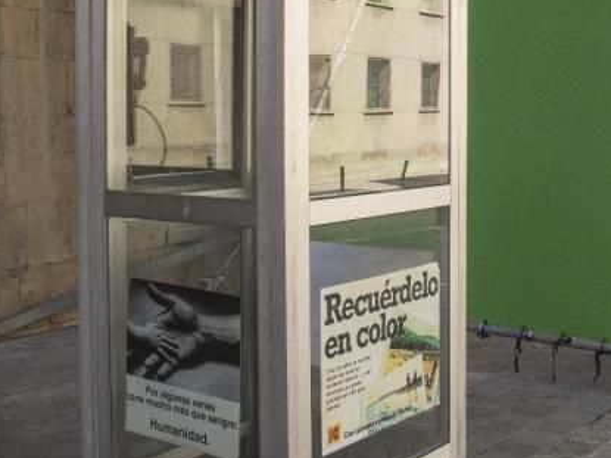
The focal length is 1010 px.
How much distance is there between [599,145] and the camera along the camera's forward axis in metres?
5.89

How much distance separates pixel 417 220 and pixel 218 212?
815 millimetres

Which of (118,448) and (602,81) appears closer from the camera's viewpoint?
(118,448)

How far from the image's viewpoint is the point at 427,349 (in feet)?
12.5

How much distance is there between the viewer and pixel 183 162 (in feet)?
11.8

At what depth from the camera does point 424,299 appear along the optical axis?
3773 mm

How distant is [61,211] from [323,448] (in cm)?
507

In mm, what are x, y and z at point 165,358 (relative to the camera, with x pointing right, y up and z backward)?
(-461, -432, -3608)

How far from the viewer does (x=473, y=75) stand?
644 cm

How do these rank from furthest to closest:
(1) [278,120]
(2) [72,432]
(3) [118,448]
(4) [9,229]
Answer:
1. (4) [9,229]
2. (2) [72,432]
3. (3) [118,448]
4. (1) [278,120]

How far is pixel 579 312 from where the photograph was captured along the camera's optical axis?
6.00 meters

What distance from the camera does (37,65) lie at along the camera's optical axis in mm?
7830

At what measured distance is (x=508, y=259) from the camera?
6268 mm

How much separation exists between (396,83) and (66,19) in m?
4.85

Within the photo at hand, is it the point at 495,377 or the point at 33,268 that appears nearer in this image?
the point at 495,377

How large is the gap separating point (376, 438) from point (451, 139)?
113 centimetres

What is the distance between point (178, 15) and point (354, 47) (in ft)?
2.01

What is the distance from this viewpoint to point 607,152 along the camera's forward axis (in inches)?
231

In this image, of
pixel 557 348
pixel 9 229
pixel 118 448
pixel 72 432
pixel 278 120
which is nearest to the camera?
pixel 278 120

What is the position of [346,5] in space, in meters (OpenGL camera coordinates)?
(0.14, 0.78, -3.49)

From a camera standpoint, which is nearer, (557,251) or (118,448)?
(118,448)

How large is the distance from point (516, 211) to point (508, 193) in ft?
0.40

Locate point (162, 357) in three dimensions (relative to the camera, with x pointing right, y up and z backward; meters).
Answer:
(-0.47, -0.43, -3.61)
